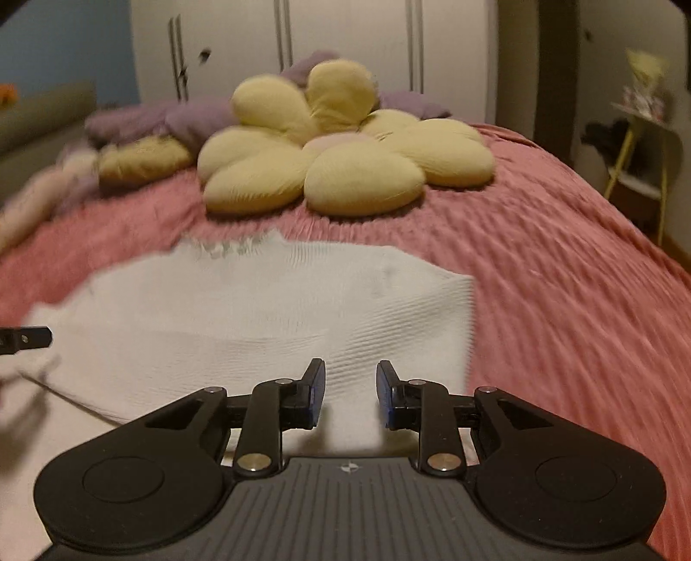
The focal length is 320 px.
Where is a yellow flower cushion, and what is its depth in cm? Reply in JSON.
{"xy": [356, 178], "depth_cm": 36.3}
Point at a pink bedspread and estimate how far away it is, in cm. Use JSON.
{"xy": [584, 326], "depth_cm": 20.2}
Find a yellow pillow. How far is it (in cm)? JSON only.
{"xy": [341, 92], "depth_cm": 55.8}
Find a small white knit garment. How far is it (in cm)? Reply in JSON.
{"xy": [159, 328], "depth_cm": 23.9}
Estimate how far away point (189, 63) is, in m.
1.613
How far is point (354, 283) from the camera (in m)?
0.260
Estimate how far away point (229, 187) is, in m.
0.394
